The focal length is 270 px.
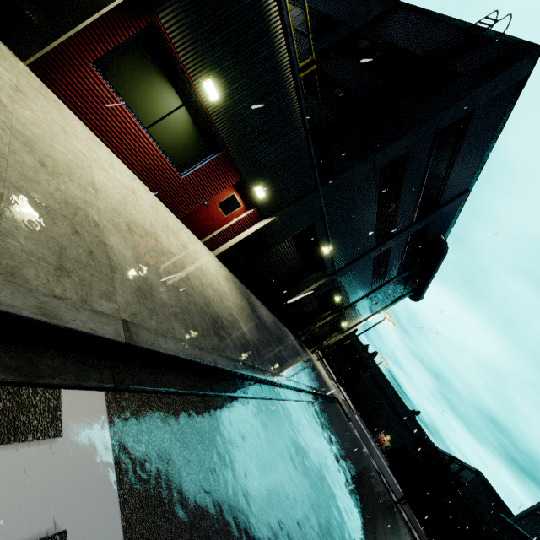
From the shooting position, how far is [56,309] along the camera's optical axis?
2.35 m

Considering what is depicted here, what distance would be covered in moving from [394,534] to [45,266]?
19.2 m

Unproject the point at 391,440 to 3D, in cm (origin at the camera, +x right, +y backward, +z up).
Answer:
(2930, -6488, -4085)

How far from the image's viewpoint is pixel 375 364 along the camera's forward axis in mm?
72688

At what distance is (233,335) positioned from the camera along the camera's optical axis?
22.5 ft

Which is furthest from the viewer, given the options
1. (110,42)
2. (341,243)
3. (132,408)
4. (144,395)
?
(341,243)

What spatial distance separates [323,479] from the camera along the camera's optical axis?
781 centimetres

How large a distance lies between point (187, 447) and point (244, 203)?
313 inches

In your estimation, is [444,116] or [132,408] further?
[444,116]

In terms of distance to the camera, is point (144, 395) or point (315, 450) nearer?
point (144, 395)

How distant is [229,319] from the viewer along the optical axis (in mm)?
7344

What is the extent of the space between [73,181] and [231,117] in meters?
4.66

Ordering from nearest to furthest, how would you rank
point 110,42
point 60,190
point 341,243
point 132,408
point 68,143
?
point 132,408, point 60,190, point 68,143, point 110,42, point 341,243

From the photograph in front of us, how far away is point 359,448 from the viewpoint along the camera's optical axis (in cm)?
2220

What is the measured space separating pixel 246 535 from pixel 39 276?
3.86 meters

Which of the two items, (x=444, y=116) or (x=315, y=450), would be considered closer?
(x=315, y=450)

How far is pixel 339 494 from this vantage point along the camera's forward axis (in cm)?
845

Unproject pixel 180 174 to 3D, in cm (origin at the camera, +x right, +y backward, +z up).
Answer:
(-260, -780, 277)

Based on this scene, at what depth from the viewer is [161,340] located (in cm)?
361

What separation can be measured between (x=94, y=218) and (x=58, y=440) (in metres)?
2.89

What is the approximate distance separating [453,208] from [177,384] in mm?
21303

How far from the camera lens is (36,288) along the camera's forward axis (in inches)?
90.2

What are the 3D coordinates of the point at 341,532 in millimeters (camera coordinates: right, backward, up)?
(1746, -6613, -6438)
